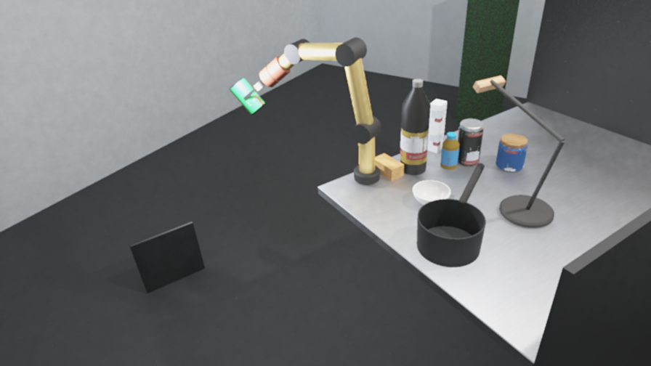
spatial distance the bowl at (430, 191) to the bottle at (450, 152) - 0.2 meters
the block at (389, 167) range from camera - 1.5 meters
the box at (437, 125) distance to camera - 1.6 meters
